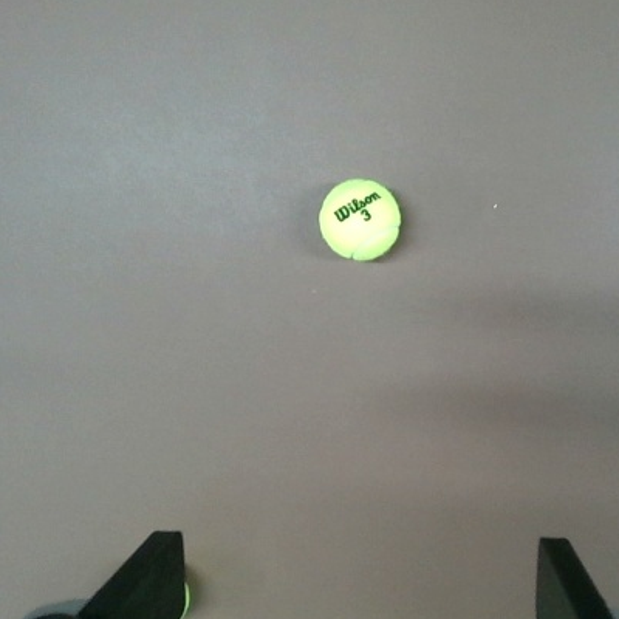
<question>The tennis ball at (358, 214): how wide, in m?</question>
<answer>Something like 0.067m.</answer>
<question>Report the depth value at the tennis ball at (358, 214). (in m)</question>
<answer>0.487m from the camera.</answer>
